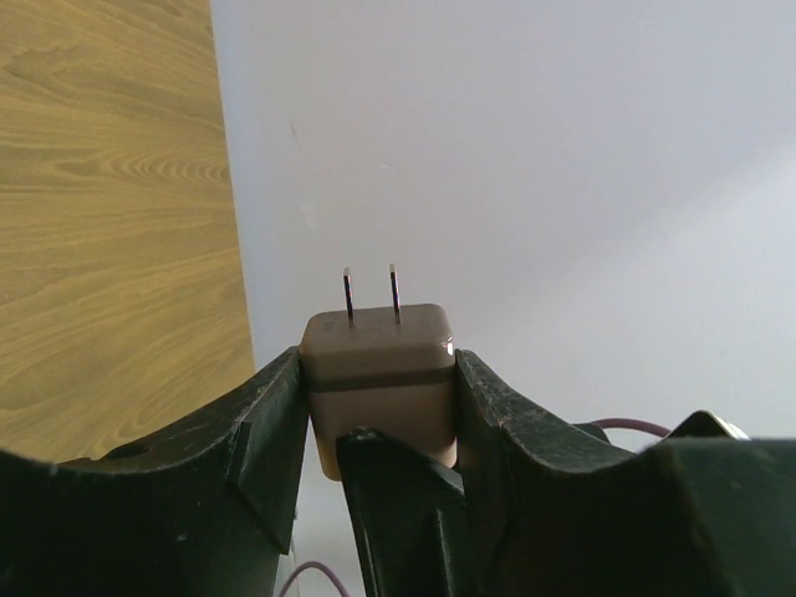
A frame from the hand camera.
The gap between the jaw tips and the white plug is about 0.024 meters.
